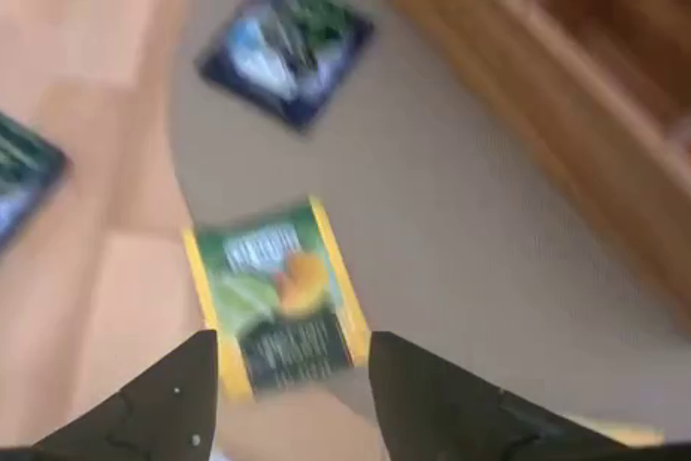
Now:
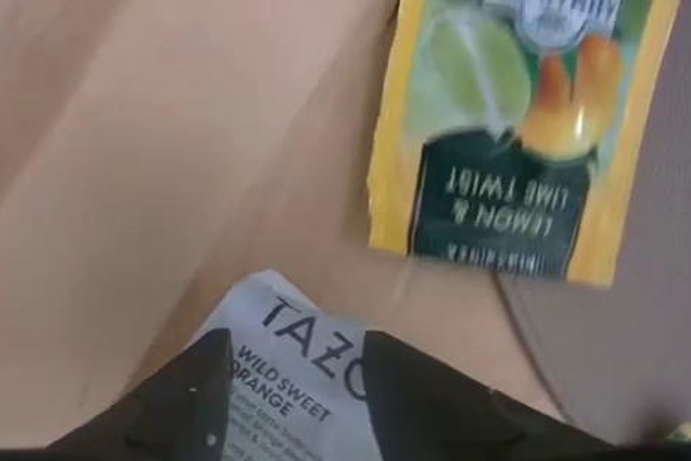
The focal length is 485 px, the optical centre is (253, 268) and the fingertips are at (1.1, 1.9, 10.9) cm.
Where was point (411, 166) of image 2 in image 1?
[234, 348]
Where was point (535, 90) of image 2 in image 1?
[279, 290]
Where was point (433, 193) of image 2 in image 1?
[253, 357]
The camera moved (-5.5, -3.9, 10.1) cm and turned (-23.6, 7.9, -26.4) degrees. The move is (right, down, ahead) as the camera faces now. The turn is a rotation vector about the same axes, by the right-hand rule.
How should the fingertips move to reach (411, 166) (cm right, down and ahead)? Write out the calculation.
In image 1: (234, 348)
Lens distortion: small
Without the rotation = (234, 348) rotated by (23.6, -7.9, 26.4) degrees = (178, 118)
Disparity in x = 178 − 411 = -233 px
Pixels from centre = 178 − 253 = -75 px
Depth = (focal length × move right − pixels from centre × move ahead) / disparity = (485 × (-5.5) − (-75) × 10.1) / (-233) = (-2667.5 − (-757.5)) / (-233) = -1910 / (-233) = 8.2 cm
Right of the camera = (x − centre x) × depth / focal length = (411 − 253) × 8.2 / 485 = 2.7 cm
Down from the camera = (y − centre y) × depth / focal length = (166 − 268) × 8.2 / 485 = -1.7 cm
From the fingertips = (right, down, depth) − fingertips = (2.7, -1.7, 8.2) − (1.1, 1.9, 10.9) = (1.6, -3.6, -2.7) cm
Is that point where the fingertips would close? no
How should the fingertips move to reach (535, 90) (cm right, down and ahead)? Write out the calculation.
In image 1: (279, 290)
Lens distortion: small
Without the rotation = (279, 290) rotated by (23.6, -7.9, 26.4) degrees = (248, 83)
Disparity in x = 248 − 535 = -287 px
Pixels from centre = 248 − 253 = -5 px
Depth = (focal length × move right − pixels from centre × move ahead) / disparity = (485 × (-5.5) − (-5) × 10.1) / (-287) = (-2667.5 − (-50.5)) / (-287) = -2617 / (-287) = 9.1 cm
Right of the camera = (x − centre x) × depth / focal length = (535 − 253) × 9.1 / 485 = 5.3 cm
Down from the camera = (y − centre y) × depth / focal length = (90 − 268) × 9.1 / 485 = -3.3 cm
From the fingertips = (right, down, depth) − fingertips = (5.3, -3.3, 9.1) − (1.1, 1.9, 10.9) = (4.2, -5.2, -1.8) cm
Is that point where the fingertips would close? no
